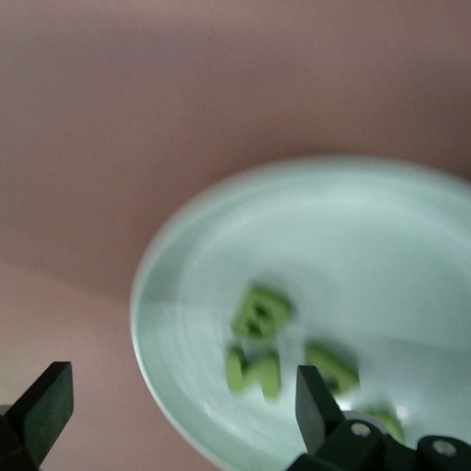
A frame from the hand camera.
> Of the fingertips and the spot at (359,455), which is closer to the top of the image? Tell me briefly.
The fingertips are nearer the top of the image than the spot at (359,455).
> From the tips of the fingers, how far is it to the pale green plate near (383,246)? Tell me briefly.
Straight-line range from the fingertips to the pale green plate near (383,246): 10.4 centimeters.
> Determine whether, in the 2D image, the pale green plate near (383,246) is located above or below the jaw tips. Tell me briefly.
In the 2D image, the pale green plate near (383,246) is above the jaw tips.
